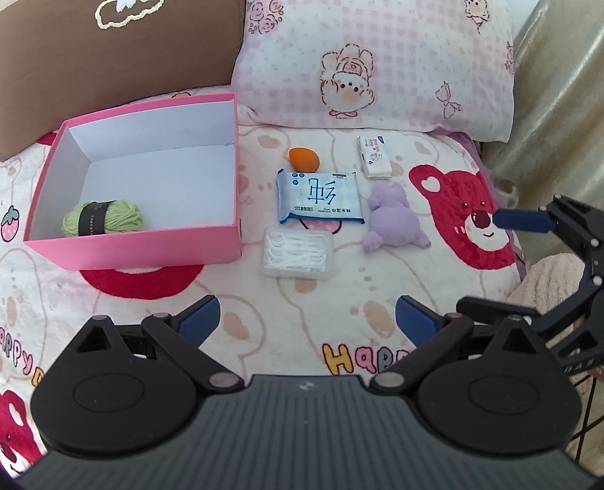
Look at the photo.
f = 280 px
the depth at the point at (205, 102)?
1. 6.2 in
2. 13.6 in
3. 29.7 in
2.
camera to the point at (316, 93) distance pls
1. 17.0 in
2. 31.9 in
1.
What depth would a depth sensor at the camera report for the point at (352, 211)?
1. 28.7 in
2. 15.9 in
2.
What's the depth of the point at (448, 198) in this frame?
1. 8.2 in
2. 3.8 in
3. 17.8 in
3.
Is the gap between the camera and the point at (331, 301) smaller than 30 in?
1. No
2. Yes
2.
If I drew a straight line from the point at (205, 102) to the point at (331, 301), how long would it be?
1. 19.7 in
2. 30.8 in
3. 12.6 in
3.
